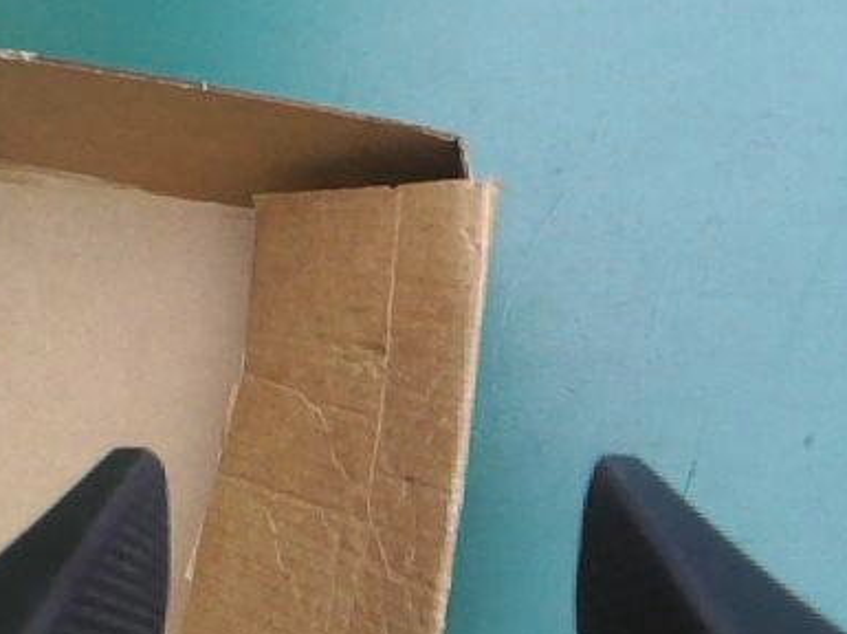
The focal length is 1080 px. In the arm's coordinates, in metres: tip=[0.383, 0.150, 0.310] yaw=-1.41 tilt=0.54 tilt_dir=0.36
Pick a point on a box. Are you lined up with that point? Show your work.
Box: at (62, 263)
Going straight down, the gripper lands at: (444, 466)
Offset right in the picture ≈ -0.124 m
Offset up in the picture ≈ 0.063 m
Picture right, in the arm's axes = (cos(yaw), sin(yaw)) = (cos(-1.41), sin(-1.41)) = (0.160, -0.987)
Picture up, in the arm's axes = (-sin(yaw), cos(yaw)) = (0.987, 0.160)
Move = offset right × picture right + offset up × picture up = -0.124 × (0.160, -0.987) + 0.063 × (0.987, 0.160) = (0.042, 0.132) m
Goal = tip + move = (0.383, 0.150) + (0.042, 0.132) = (0.425, 0.282) m
Distance to move = √(0.042² + 0.132²) = 0.139 m
Lined up (within 0.02 m)? 0.139 ≥ 0.02, so no
